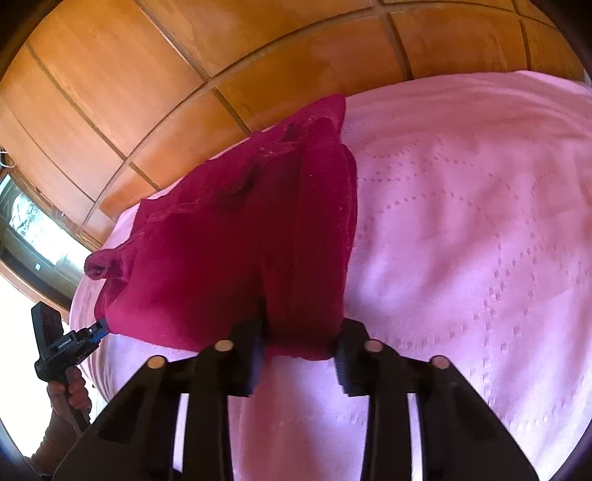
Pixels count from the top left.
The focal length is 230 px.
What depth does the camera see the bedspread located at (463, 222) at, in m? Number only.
0.140
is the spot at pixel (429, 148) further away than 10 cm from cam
yes
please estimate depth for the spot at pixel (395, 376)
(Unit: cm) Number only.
6.0
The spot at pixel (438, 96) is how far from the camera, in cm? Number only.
23.1
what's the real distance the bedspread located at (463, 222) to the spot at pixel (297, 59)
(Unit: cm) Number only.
42.7
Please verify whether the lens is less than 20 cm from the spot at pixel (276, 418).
yes
